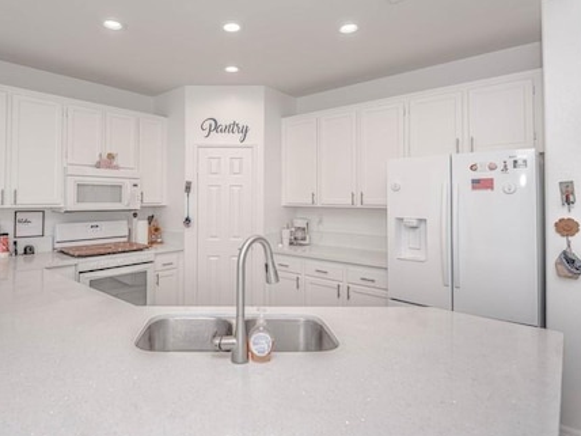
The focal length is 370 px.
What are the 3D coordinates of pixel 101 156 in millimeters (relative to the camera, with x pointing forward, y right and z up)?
(3216, -1774, 571)

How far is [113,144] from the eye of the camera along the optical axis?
3313mm

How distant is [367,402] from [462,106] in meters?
2.70

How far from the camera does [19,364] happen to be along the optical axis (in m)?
1.02

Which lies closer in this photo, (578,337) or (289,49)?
(578,337)

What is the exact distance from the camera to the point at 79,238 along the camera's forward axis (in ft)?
10.7

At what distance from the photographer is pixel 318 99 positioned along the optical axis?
413cm

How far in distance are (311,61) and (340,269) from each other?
5.89 ft

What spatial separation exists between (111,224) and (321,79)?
2.54 meters

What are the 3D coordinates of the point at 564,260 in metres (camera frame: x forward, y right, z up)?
(2.33, 1.49, -0.22)

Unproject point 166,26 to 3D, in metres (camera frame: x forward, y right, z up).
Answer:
(2.33, -0.85, 1.30)

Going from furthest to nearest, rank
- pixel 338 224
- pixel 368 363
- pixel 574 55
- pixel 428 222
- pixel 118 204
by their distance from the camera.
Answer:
1. pixel 338 224
2. pixel 118 204
3. pixel 428 222
4. pixel 574 55
5. pixel 368 363

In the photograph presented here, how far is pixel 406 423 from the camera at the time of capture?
90 centimetres

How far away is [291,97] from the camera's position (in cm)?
418

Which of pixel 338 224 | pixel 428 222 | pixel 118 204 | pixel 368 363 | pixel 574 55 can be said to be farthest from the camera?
pixel 338 224

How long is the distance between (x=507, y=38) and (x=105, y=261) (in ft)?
11.6

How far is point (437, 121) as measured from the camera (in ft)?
10.3

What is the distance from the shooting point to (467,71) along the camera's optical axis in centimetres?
325

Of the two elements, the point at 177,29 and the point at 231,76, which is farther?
the point at 231,76

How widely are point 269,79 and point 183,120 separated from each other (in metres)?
0.96

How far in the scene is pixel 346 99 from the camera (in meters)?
3.92

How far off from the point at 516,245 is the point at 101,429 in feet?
8.06

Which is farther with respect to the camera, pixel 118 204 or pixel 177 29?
pixel 118 204
